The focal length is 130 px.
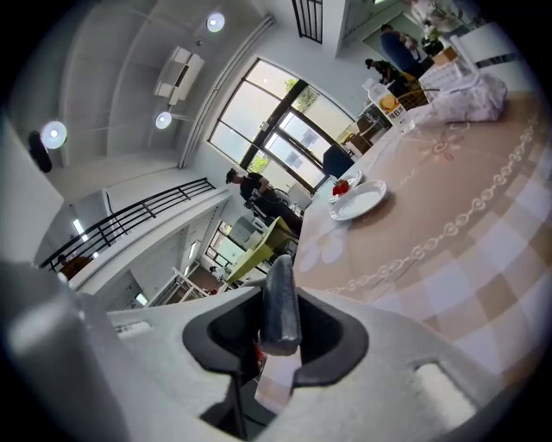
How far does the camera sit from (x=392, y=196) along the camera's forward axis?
0.199m

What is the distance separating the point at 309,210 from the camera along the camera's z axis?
0.610m

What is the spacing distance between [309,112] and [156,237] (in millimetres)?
5133

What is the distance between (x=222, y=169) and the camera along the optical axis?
420.3 cm

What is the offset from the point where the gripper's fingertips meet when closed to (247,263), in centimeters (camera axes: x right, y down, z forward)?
(-33.0, 44.3, 135.8)

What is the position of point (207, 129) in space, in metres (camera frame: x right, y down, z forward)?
(-2.412, -3.209, 3.669)

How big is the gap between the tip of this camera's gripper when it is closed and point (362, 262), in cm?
15.6

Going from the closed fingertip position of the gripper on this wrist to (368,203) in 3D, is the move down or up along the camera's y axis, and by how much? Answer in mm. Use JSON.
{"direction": "up", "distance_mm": 92}

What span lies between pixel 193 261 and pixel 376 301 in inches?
247.47

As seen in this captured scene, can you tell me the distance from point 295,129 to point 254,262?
3.970 meters

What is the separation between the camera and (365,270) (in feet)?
0.532

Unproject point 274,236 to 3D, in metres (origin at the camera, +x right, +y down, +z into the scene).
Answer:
(-0.029, 0.199, 1.741)

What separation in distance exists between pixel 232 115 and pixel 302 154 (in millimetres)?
2709

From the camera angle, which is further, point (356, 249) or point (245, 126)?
point (245, 126)

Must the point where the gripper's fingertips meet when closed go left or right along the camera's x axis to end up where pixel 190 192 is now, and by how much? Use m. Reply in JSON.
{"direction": "left", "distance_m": 2.740}

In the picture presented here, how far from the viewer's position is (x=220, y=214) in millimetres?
4952

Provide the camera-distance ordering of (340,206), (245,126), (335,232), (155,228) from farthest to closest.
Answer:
(245,126)
(155,228)
(340,206)
(335,232)

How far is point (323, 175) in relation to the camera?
3.915 m

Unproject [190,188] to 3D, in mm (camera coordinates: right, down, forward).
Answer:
(-2836, -1070, 3754)

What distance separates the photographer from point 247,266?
1.481 m

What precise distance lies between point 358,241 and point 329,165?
1.506m

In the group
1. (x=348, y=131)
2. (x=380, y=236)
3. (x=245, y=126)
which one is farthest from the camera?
(x=245, y=126)

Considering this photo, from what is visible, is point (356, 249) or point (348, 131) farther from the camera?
point (348, 131)

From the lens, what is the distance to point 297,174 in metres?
4.085

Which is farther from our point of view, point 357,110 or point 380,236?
point 357,110

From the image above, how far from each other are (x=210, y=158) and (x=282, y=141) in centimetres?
262.1

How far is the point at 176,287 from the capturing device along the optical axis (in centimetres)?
237.4
